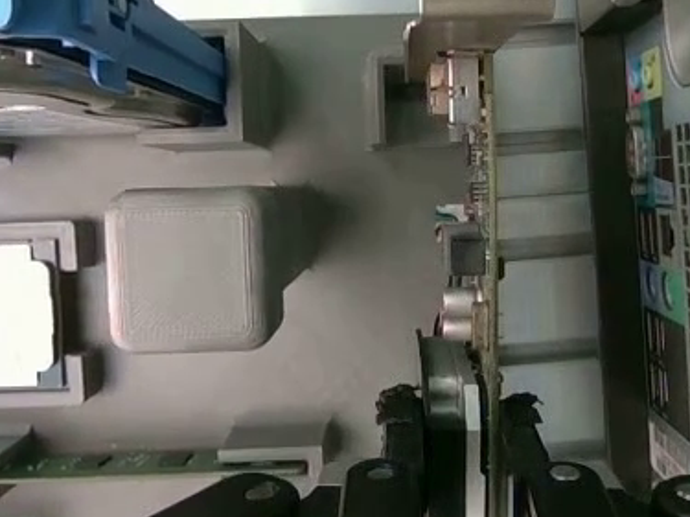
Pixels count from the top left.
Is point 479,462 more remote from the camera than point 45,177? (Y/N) N
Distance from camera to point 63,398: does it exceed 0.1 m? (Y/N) Y
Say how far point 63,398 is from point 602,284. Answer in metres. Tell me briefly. Somewhere around 0.195 m.
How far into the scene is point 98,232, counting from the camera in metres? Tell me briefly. Roughly 0.274 m from the viewpoint.
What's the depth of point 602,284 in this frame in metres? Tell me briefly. About 0.251 m.
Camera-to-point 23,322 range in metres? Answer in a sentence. I'd say 0.263 m.
